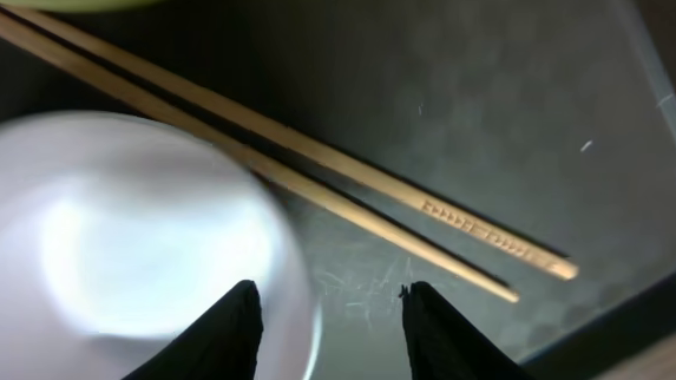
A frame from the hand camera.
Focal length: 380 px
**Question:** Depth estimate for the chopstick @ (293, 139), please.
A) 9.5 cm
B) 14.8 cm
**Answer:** B

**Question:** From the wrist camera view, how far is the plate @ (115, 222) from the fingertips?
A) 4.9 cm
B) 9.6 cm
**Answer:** B

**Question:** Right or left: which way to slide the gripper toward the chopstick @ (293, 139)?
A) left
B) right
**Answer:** A

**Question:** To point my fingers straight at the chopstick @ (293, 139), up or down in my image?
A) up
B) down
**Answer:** A

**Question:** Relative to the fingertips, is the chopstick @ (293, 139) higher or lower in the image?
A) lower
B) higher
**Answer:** B

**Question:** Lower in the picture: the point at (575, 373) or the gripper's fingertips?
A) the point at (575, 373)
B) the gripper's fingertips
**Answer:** A

